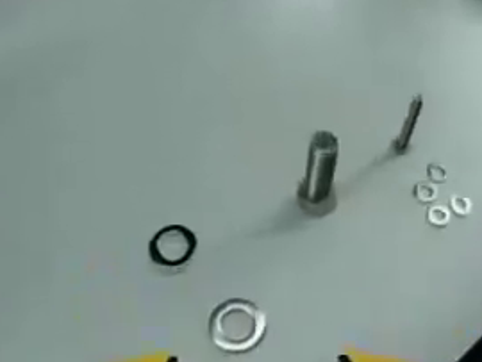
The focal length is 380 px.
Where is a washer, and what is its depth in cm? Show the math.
Position in the image: (232, 307)
Opposite edges: (209, 325), (265, 325)
Size in pixels = 265 - 209 = 56 px
Real size ~ 3.7 cm
Distance = focal length * real size / size in pixels = 380 * 3.7 / 56 = 25.1 cm
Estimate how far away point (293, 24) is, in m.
0.428
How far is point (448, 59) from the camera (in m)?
0.389
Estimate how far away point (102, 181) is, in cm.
31.0
